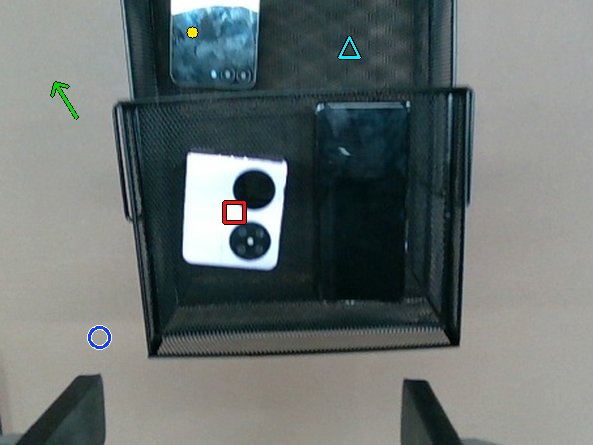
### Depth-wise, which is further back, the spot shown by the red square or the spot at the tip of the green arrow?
The spot at the tip of the green arrow is the more distant one.

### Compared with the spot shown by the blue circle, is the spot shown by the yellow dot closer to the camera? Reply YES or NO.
YES

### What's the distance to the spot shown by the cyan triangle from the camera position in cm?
About 48.8 centimetres from the camera.

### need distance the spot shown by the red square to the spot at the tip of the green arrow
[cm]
Just about 25.8 centimetres.

